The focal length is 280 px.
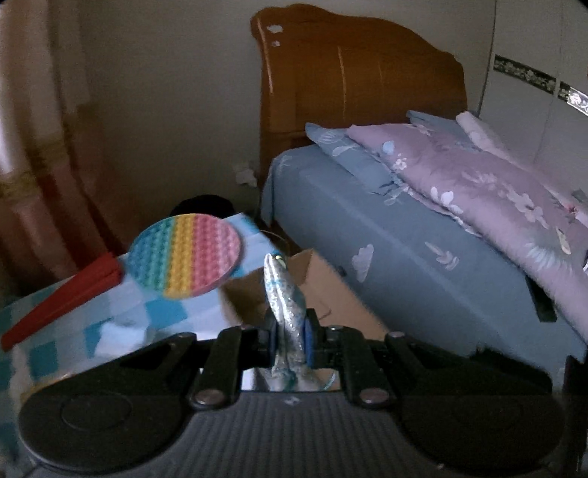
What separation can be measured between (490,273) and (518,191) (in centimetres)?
34.0

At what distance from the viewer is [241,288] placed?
0.322 meters

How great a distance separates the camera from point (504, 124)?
6.670ft

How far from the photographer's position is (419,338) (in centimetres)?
66.1

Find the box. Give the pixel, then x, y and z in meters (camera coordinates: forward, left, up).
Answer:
(325, 288), at (0.355, -0.040, -0.064)

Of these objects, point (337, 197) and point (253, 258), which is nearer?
point (253, 258)

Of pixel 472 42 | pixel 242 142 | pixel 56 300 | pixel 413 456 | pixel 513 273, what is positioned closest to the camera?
pixel 413 456

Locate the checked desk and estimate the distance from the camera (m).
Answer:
(88, 330), 0.303 m

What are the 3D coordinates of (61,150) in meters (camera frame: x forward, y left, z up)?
(0.385, 0.454, 0.179)

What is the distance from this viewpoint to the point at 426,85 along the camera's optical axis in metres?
1.339

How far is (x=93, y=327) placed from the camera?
308 mm

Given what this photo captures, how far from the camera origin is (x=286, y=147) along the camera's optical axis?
106.8 centimetres

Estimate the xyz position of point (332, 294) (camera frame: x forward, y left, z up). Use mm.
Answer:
(344, -48, -69)

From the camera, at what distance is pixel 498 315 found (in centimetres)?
50.2

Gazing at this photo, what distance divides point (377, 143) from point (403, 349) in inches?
35.59

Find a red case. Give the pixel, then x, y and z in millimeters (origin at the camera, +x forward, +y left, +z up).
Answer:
[58, 303], at (309, 364, -97)

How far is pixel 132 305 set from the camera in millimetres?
349

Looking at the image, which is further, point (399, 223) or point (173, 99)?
point (173, 99)

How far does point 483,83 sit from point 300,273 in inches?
115.27

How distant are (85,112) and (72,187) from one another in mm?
334
